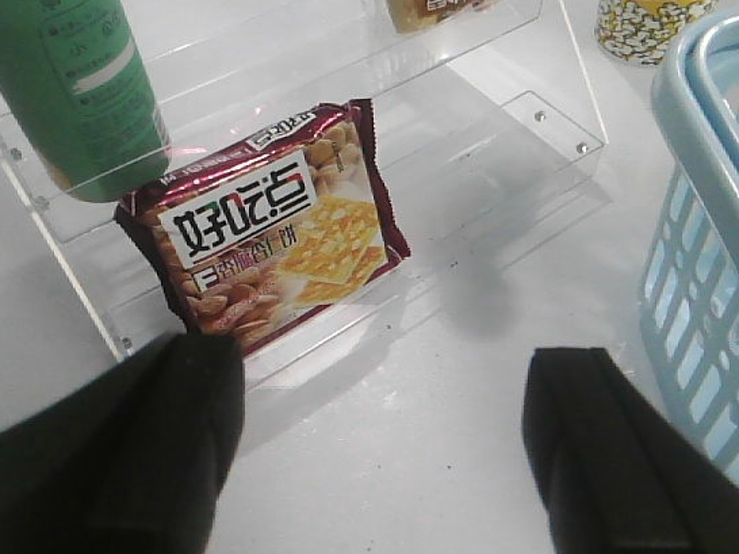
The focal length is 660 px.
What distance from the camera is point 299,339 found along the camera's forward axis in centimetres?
42.4

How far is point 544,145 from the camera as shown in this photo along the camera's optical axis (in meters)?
0.516

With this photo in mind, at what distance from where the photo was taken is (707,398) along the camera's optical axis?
33.0 cm

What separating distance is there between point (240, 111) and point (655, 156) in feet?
1.100

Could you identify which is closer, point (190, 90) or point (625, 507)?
point (625, 507)

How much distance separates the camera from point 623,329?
0.417 metres

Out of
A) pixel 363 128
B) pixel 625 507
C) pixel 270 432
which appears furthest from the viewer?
pixel 270 432

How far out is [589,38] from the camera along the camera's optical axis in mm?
595

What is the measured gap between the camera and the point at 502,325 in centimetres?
42.3

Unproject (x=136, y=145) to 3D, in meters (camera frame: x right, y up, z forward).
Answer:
(-0.119, 0.067, 0.340)

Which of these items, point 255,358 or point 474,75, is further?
point 474,75

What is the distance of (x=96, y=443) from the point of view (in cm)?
8.3

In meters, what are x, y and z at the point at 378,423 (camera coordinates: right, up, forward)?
(0.005, -0.084, 0.390)

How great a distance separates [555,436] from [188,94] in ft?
1.765

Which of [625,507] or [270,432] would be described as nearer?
[625,507]

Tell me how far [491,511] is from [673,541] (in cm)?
30.4

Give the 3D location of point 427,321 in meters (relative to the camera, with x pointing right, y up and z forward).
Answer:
(0.037, -0.029, 0.427)

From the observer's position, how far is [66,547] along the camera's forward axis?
0.247ft

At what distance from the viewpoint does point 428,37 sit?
0.409 meters

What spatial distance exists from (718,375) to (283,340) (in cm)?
24.5

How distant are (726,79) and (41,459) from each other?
1.098 feet

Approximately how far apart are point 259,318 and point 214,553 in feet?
0.400

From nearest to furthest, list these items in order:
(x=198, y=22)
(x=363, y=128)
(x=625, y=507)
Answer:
(x=625, y=507) < (x=363, y=128) < (x=198, y=22)
